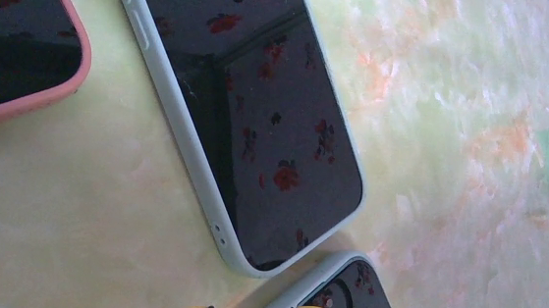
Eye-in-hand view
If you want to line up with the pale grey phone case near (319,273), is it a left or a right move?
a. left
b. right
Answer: b
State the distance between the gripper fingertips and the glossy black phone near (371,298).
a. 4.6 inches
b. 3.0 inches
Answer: b
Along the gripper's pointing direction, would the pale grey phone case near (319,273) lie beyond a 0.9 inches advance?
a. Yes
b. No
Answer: a
